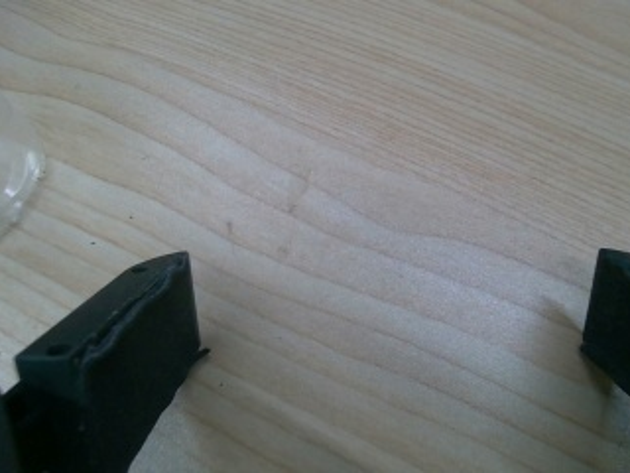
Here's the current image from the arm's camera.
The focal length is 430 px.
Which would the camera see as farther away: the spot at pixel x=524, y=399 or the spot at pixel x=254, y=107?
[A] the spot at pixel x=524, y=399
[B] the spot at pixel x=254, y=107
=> B
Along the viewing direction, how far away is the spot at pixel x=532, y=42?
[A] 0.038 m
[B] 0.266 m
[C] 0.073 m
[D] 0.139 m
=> D
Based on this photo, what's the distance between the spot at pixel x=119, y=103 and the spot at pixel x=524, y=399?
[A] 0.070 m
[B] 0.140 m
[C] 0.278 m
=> B
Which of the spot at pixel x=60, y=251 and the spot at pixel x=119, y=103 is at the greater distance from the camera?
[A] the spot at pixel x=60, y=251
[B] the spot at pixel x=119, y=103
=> B
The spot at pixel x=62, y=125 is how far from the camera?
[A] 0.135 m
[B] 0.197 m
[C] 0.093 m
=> A
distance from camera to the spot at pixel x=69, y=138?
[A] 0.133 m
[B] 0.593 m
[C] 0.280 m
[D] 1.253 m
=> A
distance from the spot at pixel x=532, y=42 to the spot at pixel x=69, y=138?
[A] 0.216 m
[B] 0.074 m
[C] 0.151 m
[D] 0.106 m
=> C
